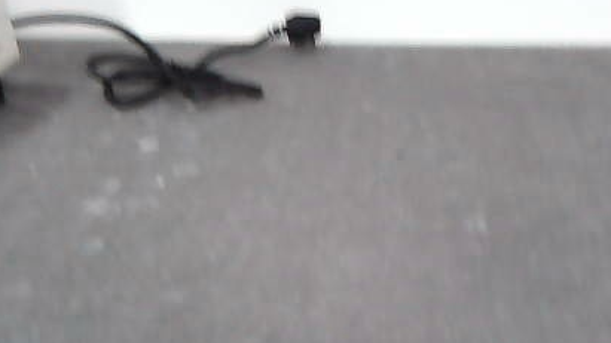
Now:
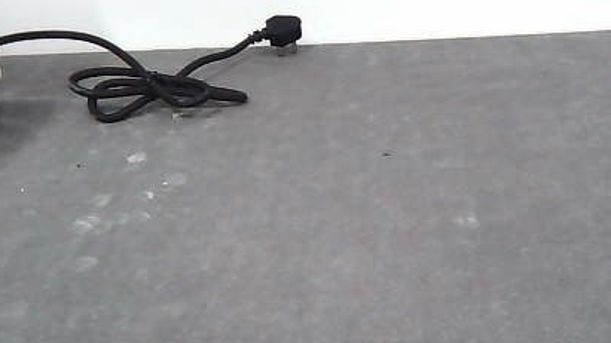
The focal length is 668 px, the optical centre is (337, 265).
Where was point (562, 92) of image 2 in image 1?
[578, 104]
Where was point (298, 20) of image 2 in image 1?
[318, 20]
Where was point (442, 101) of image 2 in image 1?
[457, 106]
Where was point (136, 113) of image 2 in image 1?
[151, 102]
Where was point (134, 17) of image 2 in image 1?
[155, 7]
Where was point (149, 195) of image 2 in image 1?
[159, 182]
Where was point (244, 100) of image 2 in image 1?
[259, 94]
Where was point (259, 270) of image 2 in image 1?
[265, 263]
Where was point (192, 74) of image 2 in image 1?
[209, 67]
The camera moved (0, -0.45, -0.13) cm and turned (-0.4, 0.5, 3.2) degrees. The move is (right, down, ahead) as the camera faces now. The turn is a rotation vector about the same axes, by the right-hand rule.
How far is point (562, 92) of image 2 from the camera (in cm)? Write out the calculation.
Match in image 1: (578, 104)
Lens distortion: small
Without the rotation = (578, 104) rotated by (0.4, -0.5, -3.2) degrees = (562, 87)
Shift in y = 87 - 92 = -5 px, too small to triangulate
Estimated depth ≈ 57.9 cm
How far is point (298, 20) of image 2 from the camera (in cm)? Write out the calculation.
Match in image 1: (318, 20)
Lens distortion: small
Without the rotation = (318, 20) rotated by (0.4, -0.5, -3.2) degrees = (298, 16)
Shift in y = 16 - 20 = -4 px, too small to triangulate
Estimated depth ≈ 68.6 cm
